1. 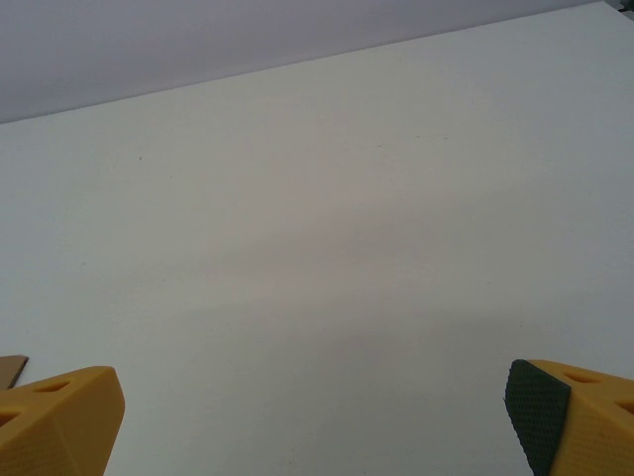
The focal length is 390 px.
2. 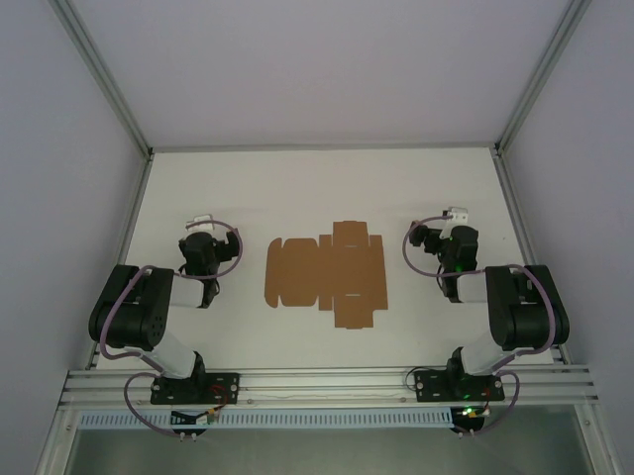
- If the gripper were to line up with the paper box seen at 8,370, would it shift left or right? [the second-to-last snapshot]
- Left for the paper box seen at 8,370.
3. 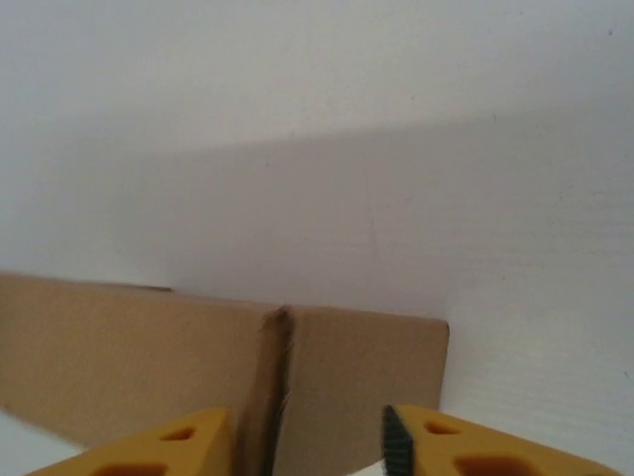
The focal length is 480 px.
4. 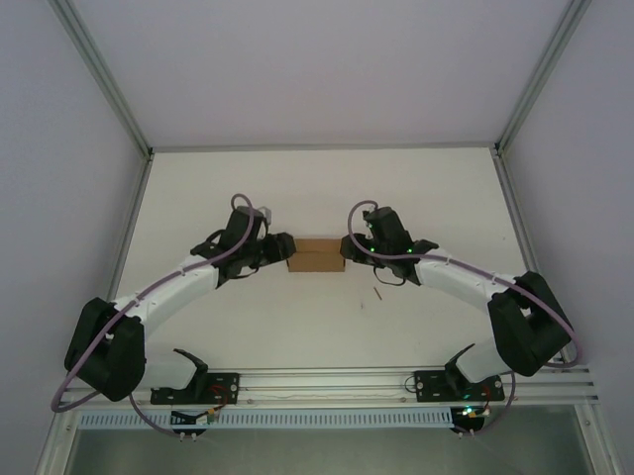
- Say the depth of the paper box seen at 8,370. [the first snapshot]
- About 7.6in.
